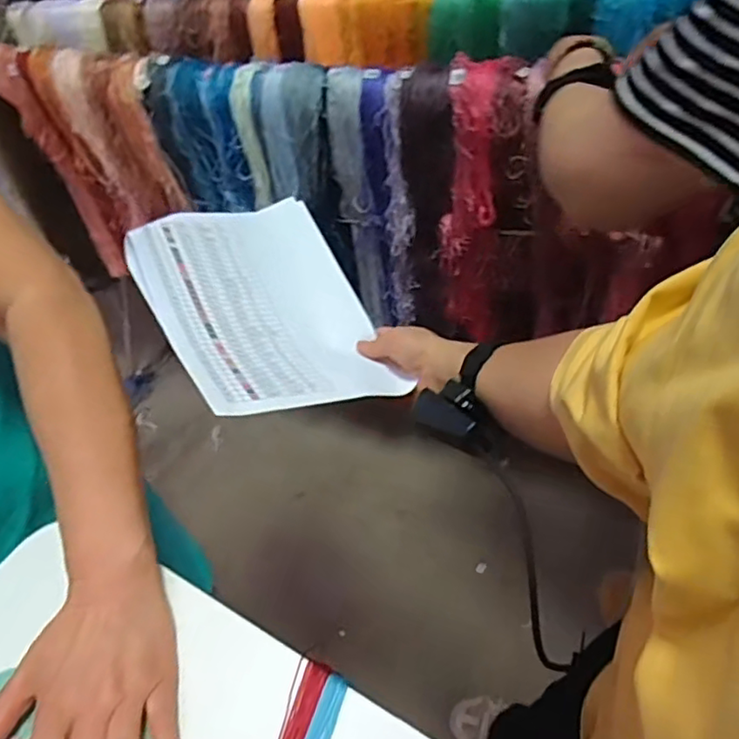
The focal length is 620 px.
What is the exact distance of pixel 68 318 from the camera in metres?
0.47

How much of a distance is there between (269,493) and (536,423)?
1780mm

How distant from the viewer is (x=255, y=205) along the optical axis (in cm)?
124.6

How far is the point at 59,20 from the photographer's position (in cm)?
146.1

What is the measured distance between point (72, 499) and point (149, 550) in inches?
2.60

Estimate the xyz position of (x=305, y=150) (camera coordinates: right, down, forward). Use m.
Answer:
(-0.114, -0.388, 1.091)

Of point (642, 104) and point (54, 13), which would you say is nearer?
point (642, 104)

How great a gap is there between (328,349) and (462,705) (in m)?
0.90

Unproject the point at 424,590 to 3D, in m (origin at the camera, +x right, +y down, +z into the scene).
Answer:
(0.128, 0.511, 1.424)

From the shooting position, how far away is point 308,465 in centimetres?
211.1

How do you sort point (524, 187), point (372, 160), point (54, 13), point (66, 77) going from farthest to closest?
1. point (54, 13)
2. point (66, 77)
3. point (372, 160)
4. point (524, 187)

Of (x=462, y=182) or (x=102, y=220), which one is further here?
(x=102, y=220)

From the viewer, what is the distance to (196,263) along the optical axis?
0.63 meters

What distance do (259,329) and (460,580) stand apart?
1.05 meters

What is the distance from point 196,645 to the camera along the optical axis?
0.43 metres

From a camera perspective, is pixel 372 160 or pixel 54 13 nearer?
pixel 372 160

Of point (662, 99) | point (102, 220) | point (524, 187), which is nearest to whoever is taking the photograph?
point (662, 99)

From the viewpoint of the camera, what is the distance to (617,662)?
436 mm

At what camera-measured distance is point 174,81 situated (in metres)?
1.15

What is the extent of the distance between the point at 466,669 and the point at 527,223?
0.91m

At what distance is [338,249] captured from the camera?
1.23 m

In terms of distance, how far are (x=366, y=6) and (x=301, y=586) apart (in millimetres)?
1175

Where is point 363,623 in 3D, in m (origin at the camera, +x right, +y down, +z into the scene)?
(-0.012, 0.552, 1.337)
